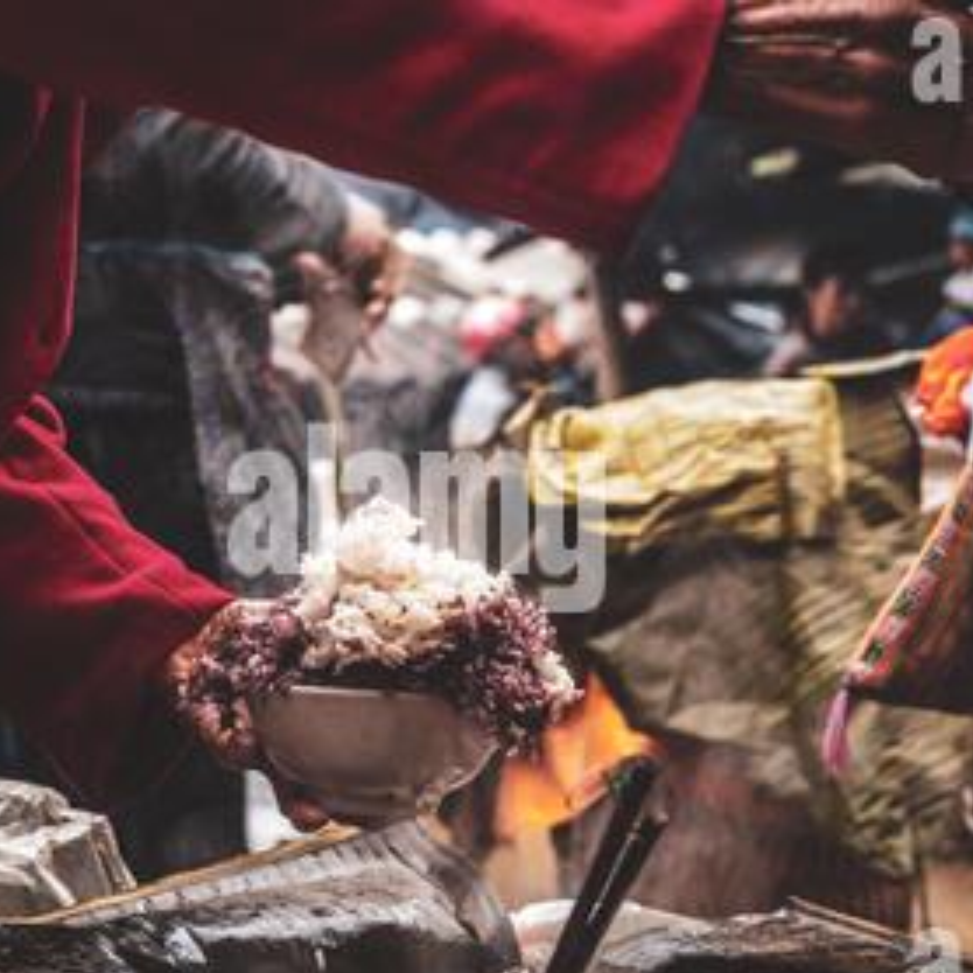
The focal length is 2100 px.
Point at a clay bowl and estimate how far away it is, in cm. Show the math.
Pixel: (369, 750)
Endpoints: (257, 733), (484, 764)
Size in pixels = sqrt((484 - 257)^2 + (764 - 733)^2) = 229 px
True size: about 11.9 cm
Distance = focal length * true size / size in pixels = 2100 * 11.9 / 229 = 109.1 cm
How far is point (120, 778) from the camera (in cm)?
120.9
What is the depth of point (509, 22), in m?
0.900
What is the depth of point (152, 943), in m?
1.138
